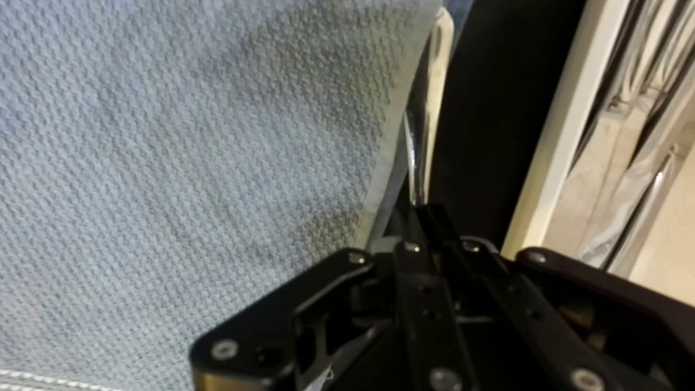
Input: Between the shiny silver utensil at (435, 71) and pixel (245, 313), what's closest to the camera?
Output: pixel (245, 313)
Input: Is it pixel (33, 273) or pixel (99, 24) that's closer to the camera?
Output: pixel (99, 24)
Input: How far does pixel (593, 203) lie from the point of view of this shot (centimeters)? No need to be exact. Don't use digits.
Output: nineteen centimetres
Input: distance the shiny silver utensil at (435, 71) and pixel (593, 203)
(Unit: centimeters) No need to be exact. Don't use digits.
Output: ten centimetres
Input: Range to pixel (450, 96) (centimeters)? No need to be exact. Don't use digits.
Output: eighteen centimetres
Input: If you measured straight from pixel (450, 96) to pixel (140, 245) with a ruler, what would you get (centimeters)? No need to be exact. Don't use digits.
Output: sixteen centimetres
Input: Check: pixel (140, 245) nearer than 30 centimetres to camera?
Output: yes
